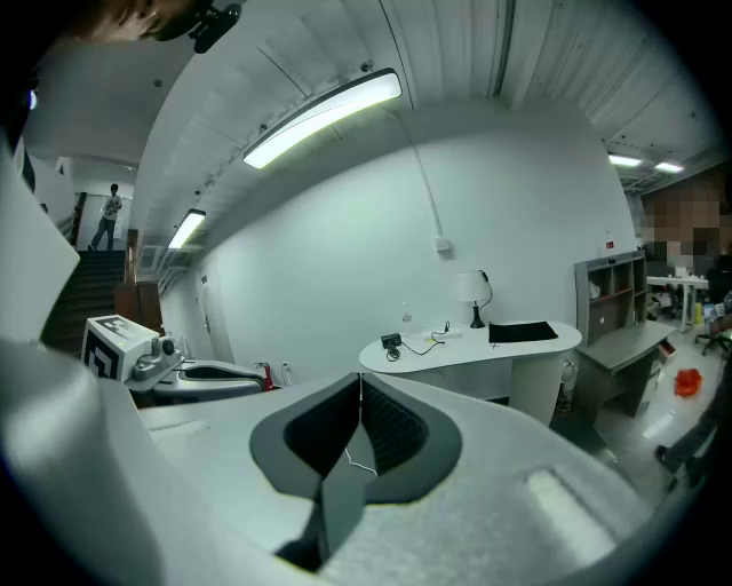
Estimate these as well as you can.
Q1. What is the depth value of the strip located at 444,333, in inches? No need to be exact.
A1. about 38 in

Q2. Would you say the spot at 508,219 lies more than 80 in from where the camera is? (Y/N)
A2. N

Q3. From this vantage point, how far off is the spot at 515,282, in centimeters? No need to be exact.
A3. about 97 cm

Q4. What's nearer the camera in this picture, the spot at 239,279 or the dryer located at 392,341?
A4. the dryer located at 392,341

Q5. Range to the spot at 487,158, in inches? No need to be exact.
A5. about 37 in

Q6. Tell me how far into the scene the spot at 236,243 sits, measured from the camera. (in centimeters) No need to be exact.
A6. about 197 cm

